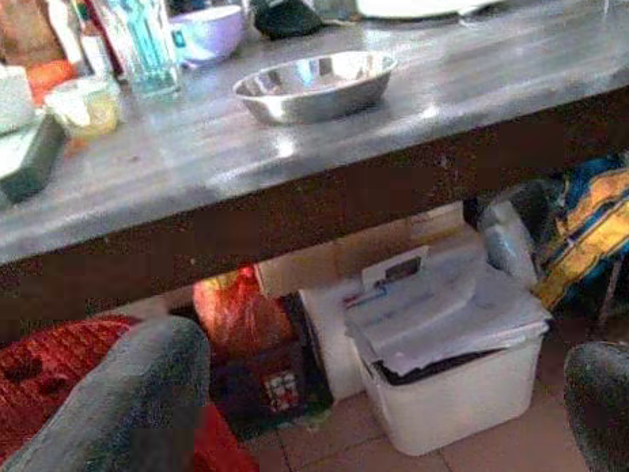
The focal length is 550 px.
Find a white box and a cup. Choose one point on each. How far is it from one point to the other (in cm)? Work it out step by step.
White box: at (472, 397), depth ≈ 100.7 cm
Cup: at (133, 19), depth ≈ 62.7 cm
Difference across the image ≈ 67.6 cm
Depth difference = 100.7 - 62.7 = 38.0 cm
Total distance = √(difference across the image² + depth difference²) = √(67.6² + 38.0²) = 77.5 cm
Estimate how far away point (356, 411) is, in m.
1.179
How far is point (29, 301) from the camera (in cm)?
42.3
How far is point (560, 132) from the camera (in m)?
0.498
